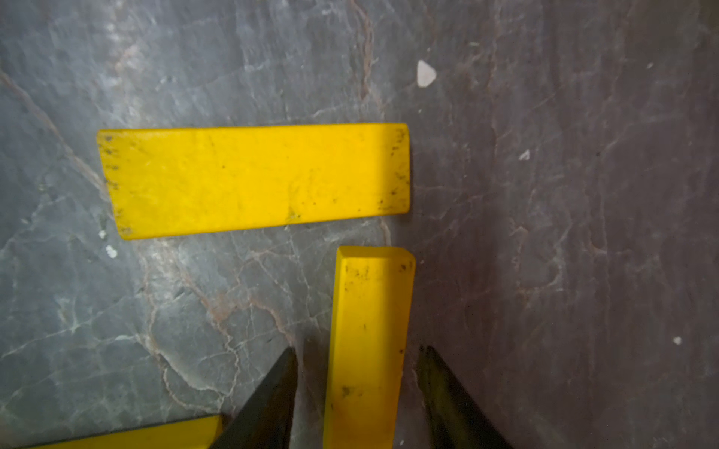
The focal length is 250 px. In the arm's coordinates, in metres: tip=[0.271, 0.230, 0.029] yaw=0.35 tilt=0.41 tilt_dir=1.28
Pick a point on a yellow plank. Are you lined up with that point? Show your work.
Yellow plank: at (369, 330)
Spot straight below the gripper: (357, 363)
Error right in the picture: about 0.003 m
Error up in the picture: about 0.016 m
Picture right, in the arm's axes = (cos(yaw), sin(yaw)) = (cos(0.35), sin(0.35)) = (0.939, 0.343)
Picture up, in the arm's axes = (-sin(yaw), cos(yaw)) = (-0.343, 0.939)
Move = error right * picture right + error up * picture up = 0.003 * (0.939, 0.343) + 0.016 * (-0.343, 0.939) = (-0.003, 0.016) m
New position = tip + move = (0.271, 0.230) + (-0.003, 0.016) = (0.268, 0.246) m
Distance to move = sqrt((-0.003)^2 + 0.016^2) = 0.016 m
Lined up (within 0.02 m)? 0.016 < 0.02, so yes
